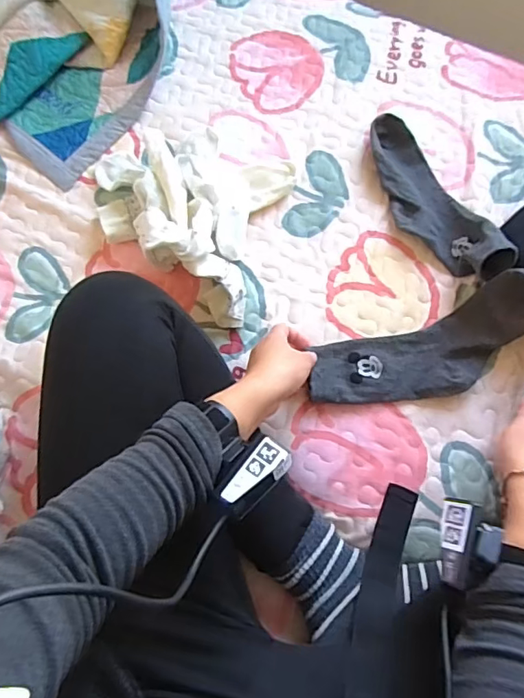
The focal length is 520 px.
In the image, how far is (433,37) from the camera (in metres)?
0.74

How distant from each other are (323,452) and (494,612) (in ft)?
0.75

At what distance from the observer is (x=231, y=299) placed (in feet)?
1.89

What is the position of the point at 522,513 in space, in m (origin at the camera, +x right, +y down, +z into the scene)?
(0.211, 0.132, 0.428)

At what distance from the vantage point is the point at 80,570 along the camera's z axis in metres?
0.32

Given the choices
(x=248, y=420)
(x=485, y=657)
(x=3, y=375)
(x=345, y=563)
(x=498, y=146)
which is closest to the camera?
(x=485, y=657)

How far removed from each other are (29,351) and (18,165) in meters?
0.27

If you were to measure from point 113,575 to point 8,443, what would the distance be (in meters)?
0.29

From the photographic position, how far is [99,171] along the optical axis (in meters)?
0.68

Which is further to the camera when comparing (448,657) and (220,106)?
(220,106)

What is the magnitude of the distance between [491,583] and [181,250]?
410 millimetres

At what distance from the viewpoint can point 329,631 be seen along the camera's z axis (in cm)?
49.0

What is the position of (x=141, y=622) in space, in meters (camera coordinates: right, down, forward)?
(-0.097, 0.220, 0.429)

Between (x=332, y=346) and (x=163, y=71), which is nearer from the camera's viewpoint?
(x=332, y=346)

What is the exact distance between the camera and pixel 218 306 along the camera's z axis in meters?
0.61

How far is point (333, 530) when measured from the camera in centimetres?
53.5

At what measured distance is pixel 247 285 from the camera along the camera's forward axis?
0.62 meters

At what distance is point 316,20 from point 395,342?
506 millimetres

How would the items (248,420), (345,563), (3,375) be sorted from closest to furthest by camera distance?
(248,420) < (345,563) < (3,375)

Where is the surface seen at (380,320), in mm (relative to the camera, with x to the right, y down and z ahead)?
(139, -34, 608)

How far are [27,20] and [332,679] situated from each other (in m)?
0.83

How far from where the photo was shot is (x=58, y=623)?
288 mm

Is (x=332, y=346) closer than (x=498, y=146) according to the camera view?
Yes
